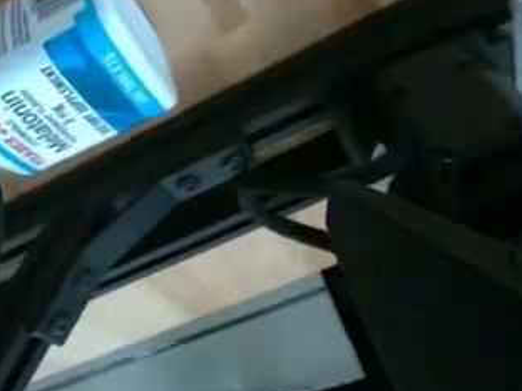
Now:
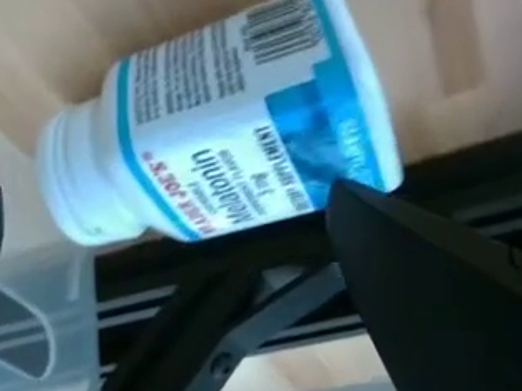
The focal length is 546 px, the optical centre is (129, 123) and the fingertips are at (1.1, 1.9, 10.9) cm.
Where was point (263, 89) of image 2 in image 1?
[42, 38]
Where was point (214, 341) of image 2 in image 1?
[73, 259]
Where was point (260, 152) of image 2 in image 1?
[51, 88]
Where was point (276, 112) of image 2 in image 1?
[54, 54]
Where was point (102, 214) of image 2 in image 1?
out of view
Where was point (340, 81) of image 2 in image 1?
[93, 23]
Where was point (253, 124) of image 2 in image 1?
[39, 66]
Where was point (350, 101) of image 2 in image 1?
[104, 37]
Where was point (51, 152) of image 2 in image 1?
out of view
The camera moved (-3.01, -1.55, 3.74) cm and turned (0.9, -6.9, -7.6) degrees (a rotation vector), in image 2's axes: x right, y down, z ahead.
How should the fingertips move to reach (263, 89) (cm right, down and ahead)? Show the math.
Same point in image 1: (42, 38)
Lens distortion: small
With the camera's turn undone = (42, 38) rotated by (-0.9, 6.9, 7.6) degrees = (120, 41)
Disparity in x = 120 - 263 = -143 px
Pixels from centre = 120 - 129 = -9 px
Depth = (focal length · move right - pixels from centre · move ahead) / disparity = (546 · (-3.01) - (-9) · 3.74) / (-143) = (-1643.46 - (-33.66)) / (-143) = -1609.8 / (-143) = 11.3 cm
Right of the camera = (x - centre x) · depth / focal length = (263 - 129) · 11.3 / 546 = 2.8 cm
Down from the camera = (y - centre y) · depth / focal length = (89 - 123) · 11.3 / 546 = -0.7 cm
Offset = (right, down, depth) - fingertips = (2.8, -0.7, 11.3) - (1.1, 1.9, 10.9) = (1.7, -2.6, 0.4) cm
Between the fingers? no
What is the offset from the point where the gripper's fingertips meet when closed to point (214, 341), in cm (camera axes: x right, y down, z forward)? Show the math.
Same point in image 1: (73, 259)
Lens distortion: small
With the camera's turn undone = (73, 259) rotated by (-0.9, 6.9, 7.6) degrees = (121, 263)
Disparity in x = 121 - 214 = -93 px
Pixels from centre = 121 - 129 = -8 px
Depth = (focal length · move right - pixels from centre · move ahead) / disparity = (546 · (-3.01) - (-8) · 3.74) / (-93) = (-1643.46 - (-29.92)) / (-93) = -1613.54 / (-93) = 17.3 cm
Right of the camera = (x - centre x) · depth / focal length = (214 - 129) · 17.3 / 546 = 2.7 cm
Down from the camera = (y - centre y) · depth / focal length = (341 - 123) · 17.3 / 546 = 6.9 cm
Offset = (right, down, depth) - fingertips = (2.7, 6.9, 17.3) - (1.1, 1.9, 10.9) = (1.6, 5.0, 6.4) cm
Between the fingers? no
